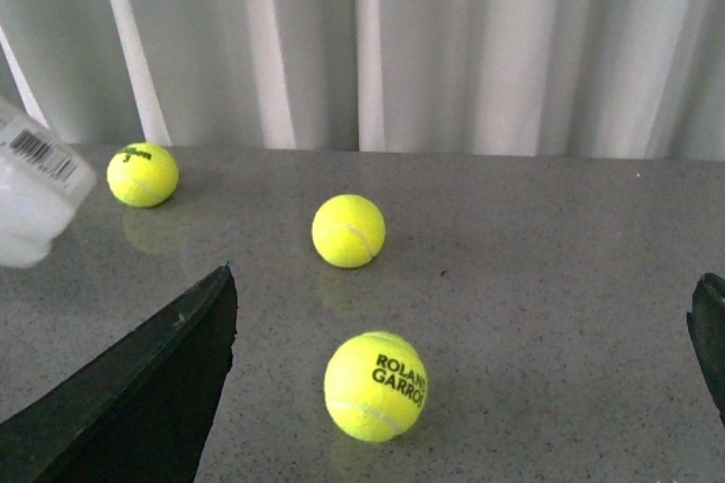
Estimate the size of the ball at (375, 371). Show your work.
True size ≈ 6.6 cm
Edge pixels: (375, 332), (375, 441)
Size in pixels = 441 − 332 = 109 px
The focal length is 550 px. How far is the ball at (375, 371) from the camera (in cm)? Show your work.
Depth = focal length × true size / size in pixels = 550 × 6.6 / 109 = 33.3 cm
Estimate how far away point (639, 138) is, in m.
0.71
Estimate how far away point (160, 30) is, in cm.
63.7
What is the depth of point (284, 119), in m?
0.69
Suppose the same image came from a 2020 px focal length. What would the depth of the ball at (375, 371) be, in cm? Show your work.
Depth = focal length × true size / size in pixels = 2020 × 6.6 / 109 = 122.3 cm
